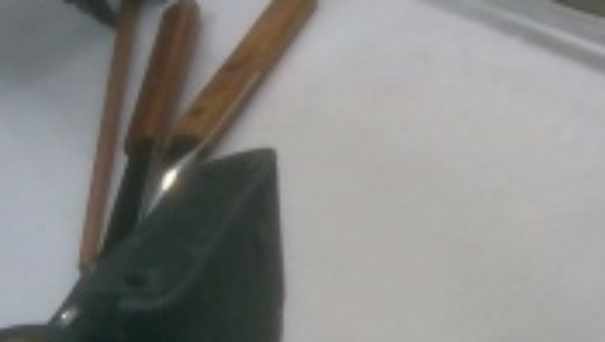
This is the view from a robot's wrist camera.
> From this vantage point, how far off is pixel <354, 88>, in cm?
27.8 centimetres
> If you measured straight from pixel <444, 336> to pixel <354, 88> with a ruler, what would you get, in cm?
11.4 centimetres
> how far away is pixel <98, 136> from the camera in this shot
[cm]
30.5 centimetres
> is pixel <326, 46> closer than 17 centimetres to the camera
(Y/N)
N
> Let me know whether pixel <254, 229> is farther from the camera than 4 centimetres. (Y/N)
Y
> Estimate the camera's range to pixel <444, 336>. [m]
0.192 metres
